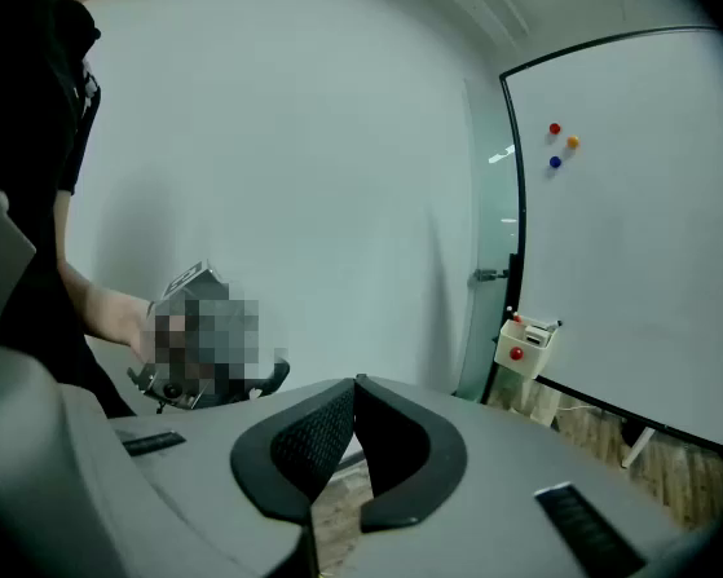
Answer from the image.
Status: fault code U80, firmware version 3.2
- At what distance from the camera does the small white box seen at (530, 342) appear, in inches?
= 14.1
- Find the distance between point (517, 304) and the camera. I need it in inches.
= 18.2
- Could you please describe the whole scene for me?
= The view looks past a pair of black gripper fingers into a room with pale walls and a wood-look floor. On the left, a person in dark clothing holds a grey and black device, part of which is pixelated. On the right is a whiteboard with three coloured round magnets and a small white holder, next to a glass door.
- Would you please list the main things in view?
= Gripper fingers, person, grey device, whiteboard, magnets, white holder, glass door
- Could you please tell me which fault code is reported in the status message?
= The reported fault code is U80.
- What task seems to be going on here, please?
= A person handling a grey and black device
